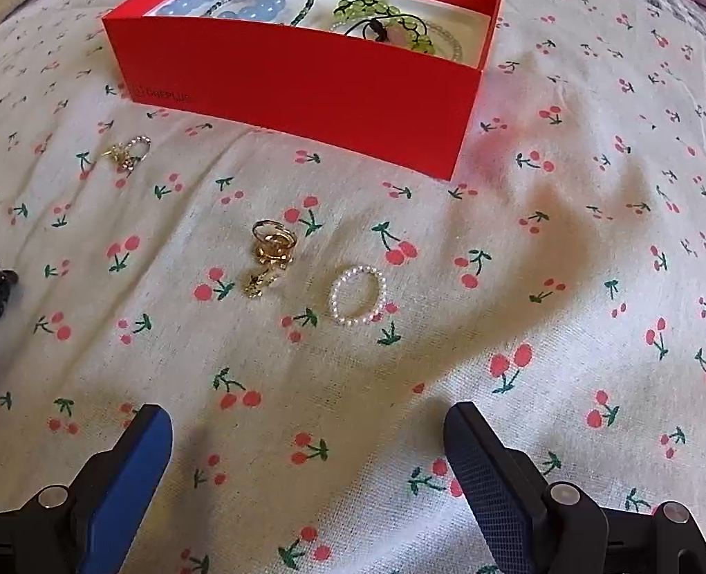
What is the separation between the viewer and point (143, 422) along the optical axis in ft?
0.31

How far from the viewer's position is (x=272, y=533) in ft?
0.31

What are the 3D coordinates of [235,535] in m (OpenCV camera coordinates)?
(-0.029, 0.065, 0.094)

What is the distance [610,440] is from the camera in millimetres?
121

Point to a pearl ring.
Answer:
[357, 296]

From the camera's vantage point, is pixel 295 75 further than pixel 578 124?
No

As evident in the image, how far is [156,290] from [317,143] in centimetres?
9.3

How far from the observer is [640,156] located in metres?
0.19

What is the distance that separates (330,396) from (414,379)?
0.086 feet

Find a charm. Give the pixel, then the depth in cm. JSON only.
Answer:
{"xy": [127, 153], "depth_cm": 17.5}

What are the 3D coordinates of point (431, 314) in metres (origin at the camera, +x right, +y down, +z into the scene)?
(0.026, 0.009, 0.139)

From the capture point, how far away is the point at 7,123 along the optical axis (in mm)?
188

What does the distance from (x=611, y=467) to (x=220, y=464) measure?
127 millimetres

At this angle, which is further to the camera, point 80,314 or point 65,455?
point 80,314

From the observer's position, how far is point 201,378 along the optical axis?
0.13 metres

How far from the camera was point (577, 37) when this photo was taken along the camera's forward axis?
225 mm

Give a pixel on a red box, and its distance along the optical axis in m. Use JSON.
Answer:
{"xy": [299, 86], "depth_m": 0.160}

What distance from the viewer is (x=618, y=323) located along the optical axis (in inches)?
5.20

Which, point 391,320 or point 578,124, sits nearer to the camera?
point 391,320

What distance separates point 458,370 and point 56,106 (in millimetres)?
251
